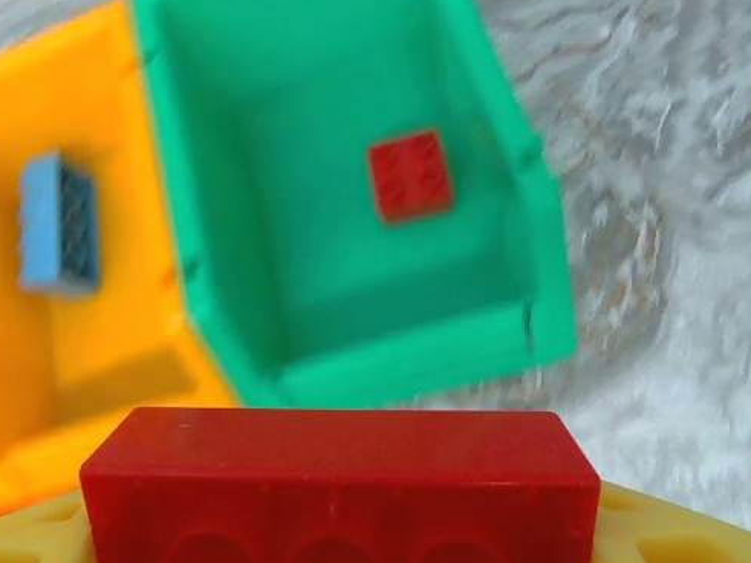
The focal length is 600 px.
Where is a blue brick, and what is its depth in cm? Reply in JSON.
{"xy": [58, 213], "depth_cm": 27.9}
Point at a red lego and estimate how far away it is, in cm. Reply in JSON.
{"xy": [269, 531], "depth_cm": 6.1}
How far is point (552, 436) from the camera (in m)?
0.069
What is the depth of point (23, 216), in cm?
28.1
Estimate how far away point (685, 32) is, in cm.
25.4
